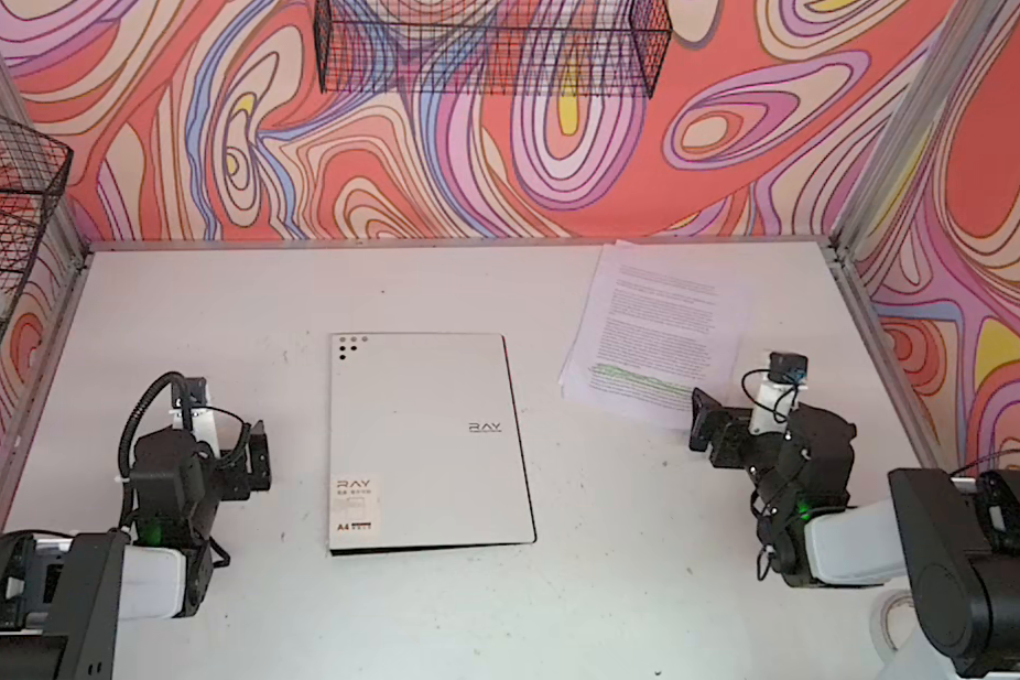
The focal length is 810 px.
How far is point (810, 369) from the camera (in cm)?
84.4
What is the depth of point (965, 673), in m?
0.504
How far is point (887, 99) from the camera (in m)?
1.103
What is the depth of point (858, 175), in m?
1.207
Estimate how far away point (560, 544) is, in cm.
92.7
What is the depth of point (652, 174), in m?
1.204
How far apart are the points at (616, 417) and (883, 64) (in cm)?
58.6
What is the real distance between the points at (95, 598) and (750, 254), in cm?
108.4
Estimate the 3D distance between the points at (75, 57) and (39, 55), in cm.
4.4
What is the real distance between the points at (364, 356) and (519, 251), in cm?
33.3
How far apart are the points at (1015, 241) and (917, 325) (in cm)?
20.8
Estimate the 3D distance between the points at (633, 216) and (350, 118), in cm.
46.6
